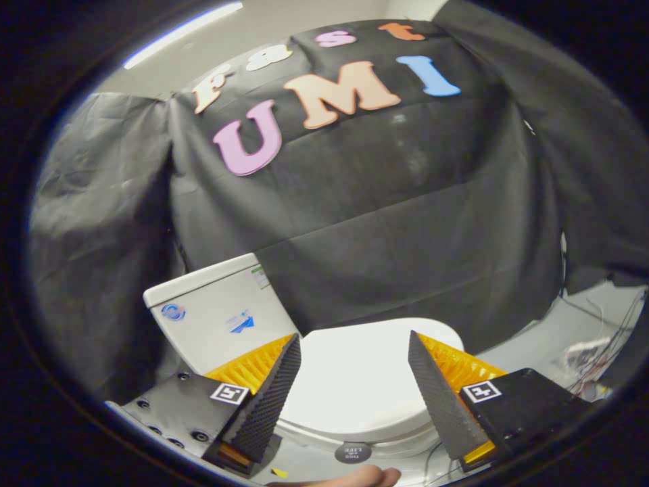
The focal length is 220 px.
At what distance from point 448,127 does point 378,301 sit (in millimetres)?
723

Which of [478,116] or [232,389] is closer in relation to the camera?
[232,389]

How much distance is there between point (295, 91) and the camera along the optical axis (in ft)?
2.063

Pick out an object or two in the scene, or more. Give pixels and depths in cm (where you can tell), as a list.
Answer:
- black cloth (394,202): 65.2 cm
- bright strip lamp (184,30)
- white lid (353,386)
- tank (218,314): 43.9 cm

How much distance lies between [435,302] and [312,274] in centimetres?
43.2

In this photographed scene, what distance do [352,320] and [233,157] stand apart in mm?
826

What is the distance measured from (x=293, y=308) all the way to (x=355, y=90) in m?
0.911

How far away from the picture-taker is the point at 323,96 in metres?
0.606

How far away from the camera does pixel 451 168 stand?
0.589 meters

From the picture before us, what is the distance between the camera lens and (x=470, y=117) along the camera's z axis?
522 mm

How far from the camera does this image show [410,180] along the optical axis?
2.061ft

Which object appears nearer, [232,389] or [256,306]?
[232,389]

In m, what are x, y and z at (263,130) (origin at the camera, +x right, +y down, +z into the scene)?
(-0.243, -0.476, 0.698)

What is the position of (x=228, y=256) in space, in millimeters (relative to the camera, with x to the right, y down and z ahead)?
(-372, 51, 800)

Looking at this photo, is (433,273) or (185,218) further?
(185,218)

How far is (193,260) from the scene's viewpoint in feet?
2.599

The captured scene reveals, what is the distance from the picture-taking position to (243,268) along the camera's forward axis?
55.2 centimetres

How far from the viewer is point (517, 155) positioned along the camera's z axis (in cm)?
50.9
